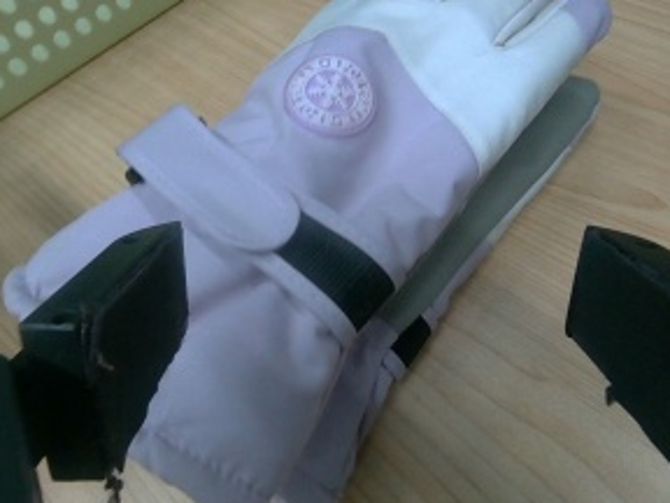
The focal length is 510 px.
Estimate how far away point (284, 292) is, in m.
0.130
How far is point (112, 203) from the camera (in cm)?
16.1
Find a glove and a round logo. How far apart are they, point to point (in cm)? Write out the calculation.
Glove: at (315, 189), depth ≈ 14.8 cm
Round logo: at (329, 87), depth ≈ 16.0 cm
Difference in the image plane ≈ 3.4 cm
Depth difference = 16.0 - 14.8 = 1.2 cm
Distance = √(difference in the image plane² + depth difference²) = √(3.4² + 1.2²) = 3.6 cm
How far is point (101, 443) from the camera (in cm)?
6.7
